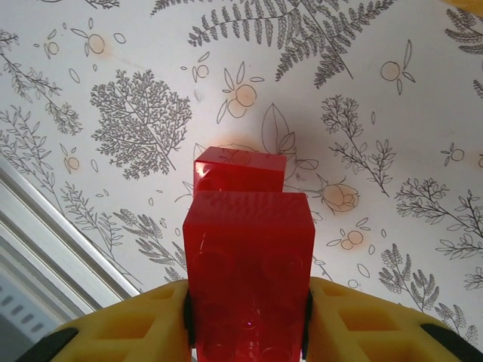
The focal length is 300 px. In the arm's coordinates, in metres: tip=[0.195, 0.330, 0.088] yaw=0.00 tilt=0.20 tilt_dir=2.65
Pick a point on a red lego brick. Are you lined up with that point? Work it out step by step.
Red lego brick: at (249, 240)
Going straight down, the gripper lands at: (247, 292)
Error right in the image ≈ 0.003 m
Error up in the image ≈ 0.027 m
Image right, in the arm's axes = (cos(yaw), sin(yaw)) = (cos(0.00), sin(0.00)) = (1.000, 0.000)
Image up, in the arm's axes = (-sin(yaw), cos(yaw)) = (0.000, 1.000)
Move = error right × image right + error up × image up = 0.003 × (1.000, 0.000) + 0.027 × (0.000, 1.000) = (0.003, 0.027) m
Target = tip + move = (0.195, 0.330) + (0.003, 0.027) = (0.198, 0.357) m
Distance to move = √(0.003² + 0.027²) = 0.027 m
Lined up (within 0.02 m)? 0.027 ≥ 0.02, so no
